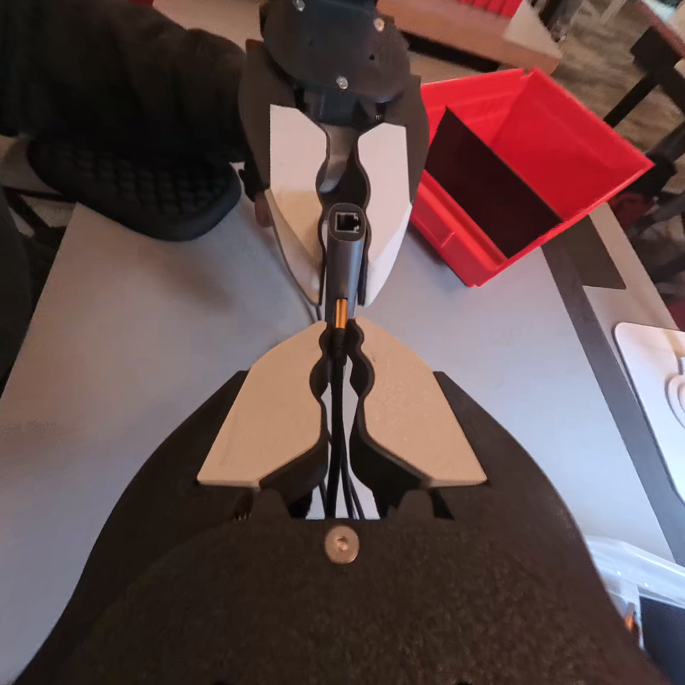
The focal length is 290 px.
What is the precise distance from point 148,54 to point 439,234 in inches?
11.63

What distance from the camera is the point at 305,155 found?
0.442ft

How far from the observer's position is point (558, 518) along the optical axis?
0.186ft

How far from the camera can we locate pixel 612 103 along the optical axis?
2747 millimetres

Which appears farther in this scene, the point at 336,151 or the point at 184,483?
the point at 336,151

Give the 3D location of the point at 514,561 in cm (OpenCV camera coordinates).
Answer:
(2.9, 3.6, 4.8)

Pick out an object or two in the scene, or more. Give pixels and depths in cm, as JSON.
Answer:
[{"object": "dark chair", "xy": [130, 185], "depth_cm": 27.1}, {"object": "red bin", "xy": [556, 122], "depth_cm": 41.5}, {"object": "orange-collared USB plug", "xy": [340, 315], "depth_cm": 13.2}]

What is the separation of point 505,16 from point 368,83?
0.807 meters

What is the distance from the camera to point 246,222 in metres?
0.311

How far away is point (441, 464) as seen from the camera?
0.219ft

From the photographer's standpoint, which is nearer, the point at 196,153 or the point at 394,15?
the point at 196,153

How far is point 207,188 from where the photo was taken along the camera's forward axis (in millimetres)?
291

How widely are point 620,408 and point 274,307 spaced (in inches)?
16.07

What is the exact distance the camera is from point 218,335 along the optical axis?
0.255m

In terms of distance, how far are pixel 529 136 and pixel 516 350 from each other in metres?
0.357

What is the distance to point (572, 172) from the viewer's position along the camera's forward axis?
42.4 cm

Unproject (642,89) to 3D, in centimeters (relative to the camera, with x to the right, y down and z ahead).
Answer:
(169.2, -142.5, 162.0)

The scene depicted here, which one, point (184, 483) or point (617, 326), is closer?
point (184, 483)
